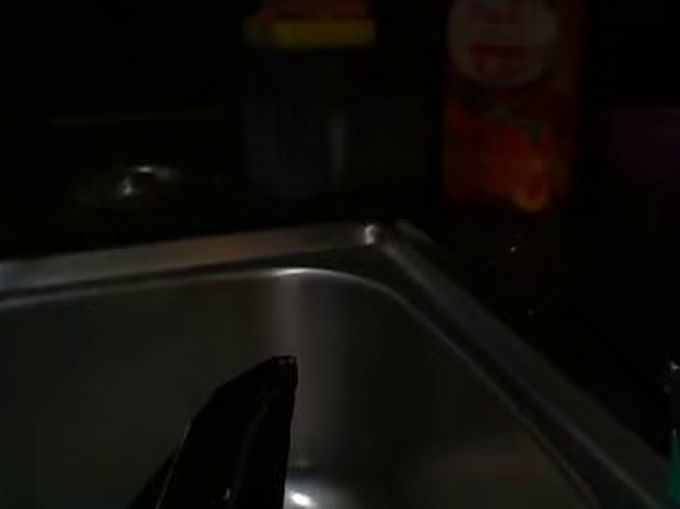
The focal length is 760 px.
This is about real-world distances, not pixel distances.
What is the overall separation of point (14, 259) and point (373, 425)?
0.24 metres

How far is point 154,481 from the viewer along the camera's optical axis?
0.09 meters

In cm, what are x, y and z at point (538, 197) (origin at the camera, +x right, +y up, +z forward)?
(12.9, 3.7, 47.7)

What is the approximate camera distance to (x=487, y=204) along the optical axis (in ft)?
1.61

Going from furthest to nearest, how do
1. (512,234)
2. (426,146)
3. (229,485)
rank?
(426,146) → (512,234) → (229,485)

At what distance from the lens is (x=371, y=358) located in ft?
1.56

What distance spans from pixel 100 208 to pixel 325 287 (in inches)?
5.94

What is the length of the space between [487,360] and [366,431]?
0.493 feet

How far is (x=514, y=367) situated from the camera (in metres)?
0.35

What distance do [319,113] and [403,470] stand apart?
237 mm

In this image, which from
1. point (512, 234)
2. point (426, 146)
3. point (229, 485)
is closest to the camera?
point (229, 485)

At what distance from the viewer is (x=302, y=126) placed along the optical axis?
0.51 metres

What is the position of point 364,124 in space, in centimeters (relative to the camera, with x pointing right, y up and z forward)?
(1.8, 8.9, 51.7)

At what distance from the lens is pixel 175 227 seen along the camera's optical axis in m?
0.49

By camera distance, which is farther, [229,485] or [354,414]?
[354,414]

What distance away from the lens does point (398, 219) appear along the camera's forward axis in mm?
511

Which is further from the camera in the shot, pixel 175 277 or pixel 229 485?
pixel 175 277

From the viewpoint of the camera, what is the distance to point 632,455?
0.28 metres

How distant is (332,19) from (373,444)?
27.7 cm

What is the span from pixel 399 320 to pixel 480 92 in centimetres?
15.3

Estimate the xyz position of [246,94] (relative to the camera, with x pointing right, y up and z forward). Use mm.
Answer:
(-63, 110, 530)

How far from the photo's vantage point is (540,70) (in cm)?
44.8
